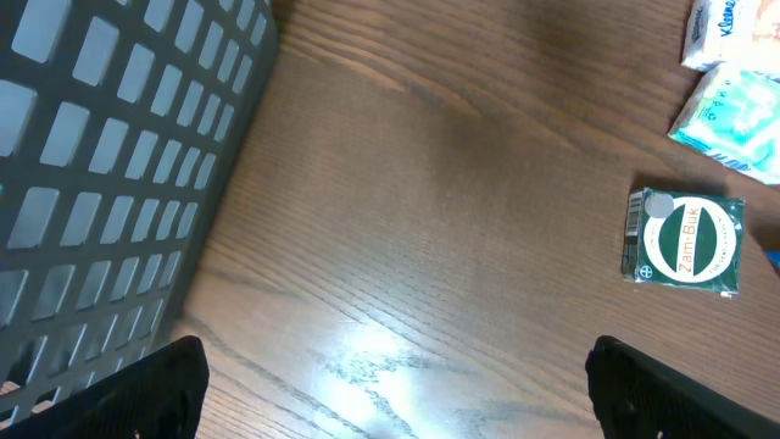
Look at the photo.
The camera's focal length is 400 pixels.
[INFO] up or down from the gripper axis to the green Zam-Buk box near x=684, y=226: down
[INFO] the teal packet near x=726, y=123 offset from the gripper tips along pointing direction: 18.4 cm
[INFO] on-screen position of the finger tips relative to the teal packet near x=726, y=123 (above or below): below
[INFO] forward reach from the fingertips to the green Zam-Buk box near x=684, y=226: 15.8 cm
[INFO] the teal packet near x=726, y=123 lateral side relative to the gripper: right
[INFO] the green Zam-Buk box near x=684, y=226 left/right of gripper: right
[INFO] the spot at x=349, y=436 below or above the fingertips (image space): below
